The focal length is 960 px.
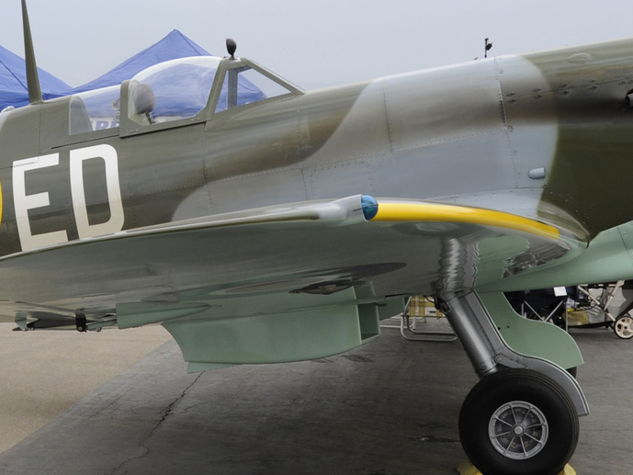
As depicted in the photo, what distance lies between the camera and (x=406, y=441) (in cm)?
519

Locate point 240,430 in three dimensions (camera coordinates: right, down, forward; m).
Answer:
(-0.43, 1.06, 5.39)

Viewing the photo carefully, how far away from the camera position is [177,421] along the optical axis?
18.4 ft

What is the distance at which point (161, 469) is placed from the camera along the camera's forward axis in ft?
15.4

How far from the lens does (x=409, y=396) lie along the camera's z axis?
6.16 metres

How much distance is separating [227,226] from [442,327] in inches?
225

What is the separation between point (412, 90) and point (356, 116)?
30 cm

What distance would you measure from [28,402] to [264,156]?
2560 millimetres

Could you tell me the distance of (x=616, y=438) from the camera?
5.21 m

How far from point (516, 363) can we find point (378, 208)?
1.78m

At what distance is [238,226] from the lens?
9.94ft

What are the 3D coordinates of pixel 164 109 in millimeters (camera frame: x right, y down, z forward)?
(-778, -653, 4850)

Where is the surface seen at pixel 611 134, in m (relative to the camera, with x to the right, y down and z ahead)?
(1.36, -0.48, 4.57)

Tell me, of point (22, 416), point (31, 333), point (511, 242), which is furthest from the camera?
point (31, 333)

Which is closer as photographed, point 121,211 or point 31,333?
point 121,211

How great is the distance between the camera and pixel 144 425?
5.51 m

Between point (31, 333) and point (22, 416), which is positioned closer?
point (22, 416)

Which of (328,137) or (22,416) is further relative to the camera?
(22,416)

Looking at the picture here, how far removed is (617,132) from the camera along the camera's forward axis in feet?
15.0

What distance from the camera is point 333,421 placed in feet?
18.3

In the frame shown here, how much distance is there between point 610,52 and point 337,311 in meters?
1.78

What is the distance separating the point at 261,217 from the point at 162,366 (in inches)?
171

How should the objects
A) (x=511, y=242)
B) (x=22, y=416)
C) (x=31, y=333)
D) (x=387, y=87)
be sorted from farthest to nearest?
(x=31, y=333), (x=22, y=416), (x=387, y=87), (x=511, y=242)
